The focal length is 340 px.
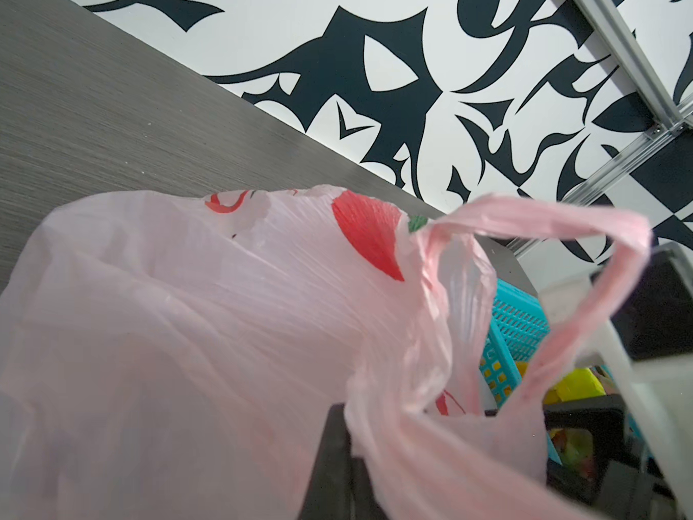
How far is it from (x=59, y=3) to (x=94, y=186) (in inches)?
10.62

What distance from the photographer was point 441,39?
0.532 meters

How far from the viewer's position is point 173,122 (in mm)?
376

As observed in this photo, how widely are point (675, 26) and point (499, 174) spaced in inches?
14.50

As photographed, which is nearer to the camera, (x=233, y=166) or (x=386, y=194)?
(x=233, y=166)

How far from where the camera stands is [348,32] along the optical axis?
1.642 ft

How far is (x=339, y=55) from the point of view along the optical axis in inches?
20.47

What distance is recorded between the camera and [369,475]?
76 millimetres

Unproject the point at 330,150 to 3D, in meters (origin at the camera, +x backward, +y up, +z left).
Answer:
(-0.581, 0.179, 0.027)

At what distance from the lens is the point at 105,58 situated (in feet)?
1.201

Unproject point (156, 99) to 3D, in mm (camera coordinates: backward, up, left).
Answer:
(-380, 173, 218)

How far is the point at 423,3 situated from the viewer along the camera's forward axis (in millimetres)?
490

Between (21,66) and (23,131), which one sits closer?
(23,131)

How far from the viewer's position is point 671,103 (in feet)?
2.172

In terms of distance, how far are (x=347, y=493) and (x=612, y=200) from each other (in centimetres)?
97.0

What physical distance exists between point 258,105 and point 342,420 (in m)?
0.555

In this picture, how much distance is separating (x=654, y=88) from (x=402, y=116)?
1.618 ft

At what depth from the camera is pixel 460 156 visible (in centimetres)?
70.3

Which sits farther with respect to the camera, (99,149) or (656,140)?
(656,140)

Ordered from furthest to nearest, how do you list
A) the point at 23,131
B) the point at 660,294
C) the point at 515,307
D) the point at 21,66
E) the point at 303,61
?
1. the point at 303,61
2. the point at 515,307
3. the point at 21,66
4. the point at 23,131
5. the point at 660,294

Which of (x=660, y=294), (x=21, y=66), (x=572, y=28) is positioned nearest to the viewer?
(x=660, y=294)

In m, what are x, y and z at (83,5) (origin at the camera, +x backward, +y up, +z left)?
(-0.417, 0.306, 0.338)

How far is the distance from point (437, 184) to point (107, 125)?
605mm
